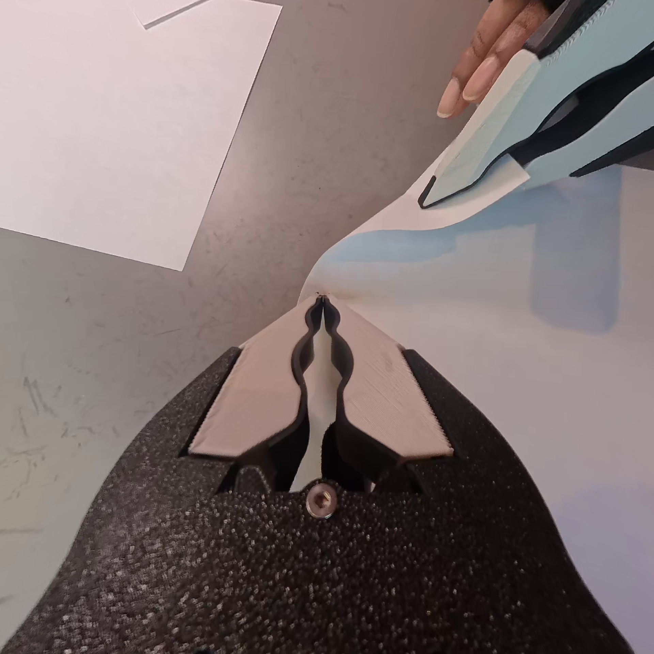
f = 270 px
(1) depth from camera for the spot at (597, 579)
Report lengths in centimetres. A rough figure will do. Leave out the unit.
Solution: 13
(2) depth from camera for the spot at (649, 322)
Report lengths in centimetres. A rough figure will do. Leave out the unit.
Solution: 15
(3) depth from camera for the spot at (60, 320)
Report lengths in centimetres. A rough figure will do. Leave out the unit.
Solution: 16
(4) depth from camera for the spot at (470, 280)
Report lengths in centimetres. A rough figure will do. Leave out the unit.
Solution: 16
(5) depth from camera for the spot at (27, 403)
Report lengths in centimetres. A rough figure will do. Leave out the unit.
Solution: 15
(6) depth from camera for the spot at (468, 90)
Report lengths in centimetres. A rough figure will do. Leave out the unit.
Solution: 13
